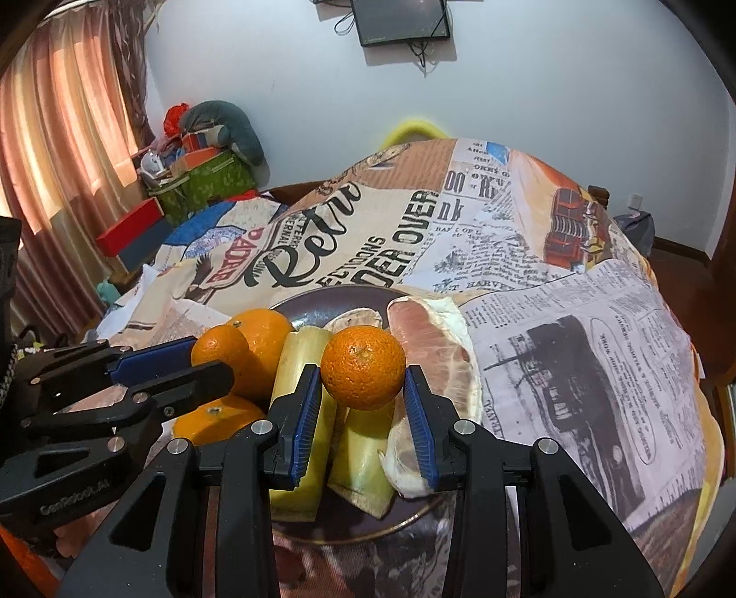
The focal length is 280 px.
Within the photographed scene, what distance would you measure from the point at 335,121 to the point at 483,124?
2.364 feet

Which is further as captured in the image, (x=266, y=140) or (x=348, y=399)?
(x=266, y=140)

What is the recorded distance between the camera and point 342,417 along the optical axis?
5.75 inches

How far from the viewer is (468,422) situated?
0.077 meters

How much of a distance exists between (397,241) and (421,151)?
0.806ft

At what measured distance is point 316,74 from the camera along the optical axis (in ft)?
3.411

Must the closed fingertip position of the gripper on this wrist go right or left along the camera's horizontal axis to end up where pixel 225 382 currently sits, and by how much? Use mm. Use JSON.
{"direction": "left", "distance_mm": 64}

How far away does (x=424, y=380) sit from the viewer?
0.104m

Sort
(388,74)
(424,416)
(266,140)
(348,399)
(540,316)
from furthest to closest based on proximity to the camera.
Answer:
(266,140) > (388,74) > (540,316) > (348,399) > (424,416)

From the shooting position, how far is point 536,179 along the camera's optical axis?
1.306 ft

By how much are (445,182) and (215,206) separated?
2.899 feet

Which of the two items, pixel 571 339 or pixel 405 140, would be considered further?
pixel 405 140

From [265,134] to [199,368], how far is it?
165.0 cm

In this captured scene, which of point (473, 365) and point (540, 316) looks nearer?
point (473, 365)

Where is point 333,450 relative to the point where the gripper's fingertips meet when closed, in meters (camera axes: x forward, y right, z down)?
(0.006, -0.015, 0.040)

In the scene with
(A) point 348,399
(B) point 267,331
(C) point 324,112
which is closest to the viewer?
(A) point 348,399

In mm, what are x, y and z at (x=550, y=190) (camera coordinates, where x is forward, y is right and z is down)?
(376, 323, -196)

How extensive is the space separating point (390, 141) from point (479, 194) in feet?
3.300

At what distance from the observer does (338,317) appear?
7.55 inches

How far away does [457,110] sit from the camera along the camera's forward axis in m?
1.013

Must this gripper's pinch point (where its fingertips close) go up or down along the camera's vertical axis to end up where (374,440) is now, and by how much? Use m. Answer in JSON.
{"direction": "down", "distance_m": 0.030}

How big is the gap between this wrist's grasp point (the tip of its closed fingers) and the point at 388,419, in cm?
2.5

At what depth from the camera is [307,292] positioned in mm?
241

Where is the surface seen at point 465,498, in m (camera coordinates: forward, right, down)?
(0.051, 0.024, 0.044)

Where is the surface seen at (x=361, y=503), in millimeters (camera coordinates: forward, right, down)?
(110, 1, 92)

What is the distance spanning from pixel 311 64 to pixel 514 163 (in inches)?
47.21

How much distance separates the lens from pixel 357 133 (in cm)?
123.4
